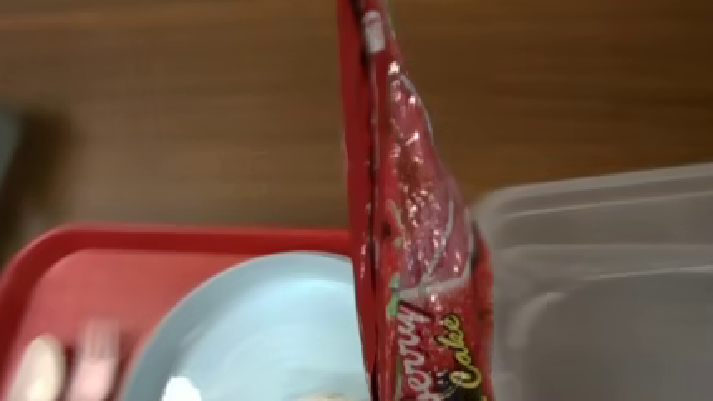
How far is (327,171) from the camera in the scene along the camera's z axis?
0.340 m

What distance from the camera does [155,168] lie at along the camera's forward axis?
0.366 m

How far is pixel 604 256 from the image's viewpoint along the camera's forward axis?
0.265 metres

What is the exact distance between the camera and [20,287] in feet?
1.102

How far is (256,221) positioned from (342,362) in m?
0.105

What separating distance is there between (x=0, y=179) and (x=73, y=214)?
0.067 m

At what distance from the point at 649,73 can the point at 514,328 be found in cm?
18.4

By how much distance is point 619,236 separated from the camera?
0.250m

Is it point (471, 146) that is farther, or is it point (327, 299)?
point (471, 146)

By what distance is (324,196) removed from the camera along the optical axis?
1.089ft

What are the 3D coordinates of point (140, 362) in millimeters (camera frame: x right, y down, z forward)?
(-114, 86, 285)

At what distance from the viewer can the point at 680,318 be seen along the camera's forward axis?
25.6cm

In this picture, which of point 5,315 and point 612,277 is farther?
point 5,315

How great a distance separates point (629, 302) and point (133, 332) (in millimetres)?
273

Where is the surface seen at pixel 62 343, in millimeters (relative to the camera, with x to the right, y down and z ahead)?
(-173, 85, 319)

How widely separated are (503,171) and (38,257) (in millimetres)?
291

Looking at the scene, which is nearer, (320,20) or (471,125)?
(471,125)

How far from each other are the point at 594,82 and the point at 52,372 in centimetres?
36.3

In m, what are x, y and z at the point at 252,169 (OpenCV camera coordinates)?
(-0.066, -0.019, 0.351)

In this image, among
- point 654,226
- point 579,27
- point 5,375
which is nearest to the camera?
point 654,226

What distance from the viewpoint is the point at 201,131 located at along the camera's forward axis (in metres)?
0.372

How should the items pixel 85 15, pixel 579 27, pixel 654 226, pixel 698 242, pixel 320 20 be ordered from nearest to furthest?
pixel 654 226 < pixel 698 242 < pixel 579 27 < pixel 320 20 < pixel 85 15

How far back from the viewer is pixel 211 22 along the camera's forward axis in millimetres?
413
